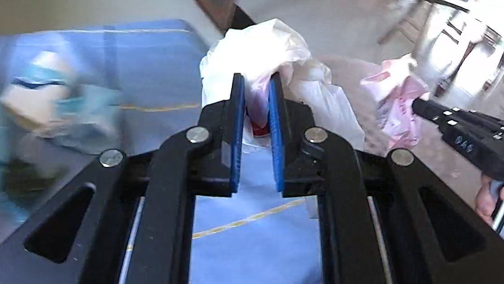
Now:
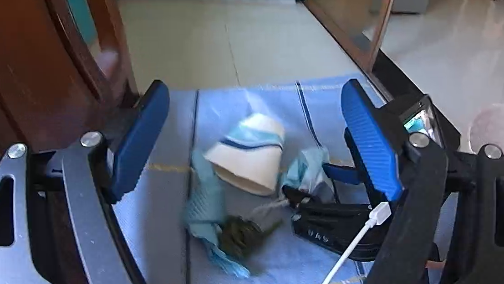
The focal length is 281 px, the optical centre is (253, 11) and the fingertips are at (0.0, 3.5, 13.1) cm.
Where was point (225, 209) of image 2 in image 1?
[12, 149]
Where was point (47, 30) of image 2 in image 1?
out of view
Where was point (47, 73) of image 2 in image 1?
out of view
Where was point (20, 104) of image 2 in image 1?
out of view
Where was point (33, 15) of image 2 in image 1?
out of view
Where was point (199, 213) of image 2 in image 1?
out of view
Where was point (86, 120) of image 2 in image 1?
out of view
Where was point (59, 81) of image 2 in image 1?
out of view
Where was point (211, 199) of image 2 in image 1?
out of view
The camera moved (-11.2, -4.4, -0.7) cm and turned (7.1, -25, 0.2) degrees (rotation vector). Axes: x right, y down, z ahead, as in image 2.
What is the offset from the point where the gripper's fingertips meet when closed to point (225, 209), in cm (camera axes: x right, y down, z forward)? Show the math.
Same point in image 1: (12, 149)
Lens distortion: too large to triangulate
Depth ≈ 22.9 cm
Right of the camera ≈ -2.8 cm
Down from the camera ≈ 19.7 cm
From the fingertips = (right, down, depth) - fingertips = (-2.8, 19.7, 22.9) - (0.0, 3.5, 13.1) = (-2.8, 16.2, 9.8) cm
Is that point where the fingertips would close? no
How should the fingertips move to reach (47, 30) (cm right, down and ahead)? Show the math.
Same point in image 1: out of view, so can't triangulate
Depth ≈ 17.9 cm
Right of the camera ≈ -16.4 cm
Down from the camera ≈ 1.5 cm
From the fingertips = (right, down, depth) - fingertips = (-16.4, 1.5, 17.9) - (0.0, 3.5, 13.1) = (-16.4, -2.0, 4.8) cm
Is that point where the fingertips would close? no
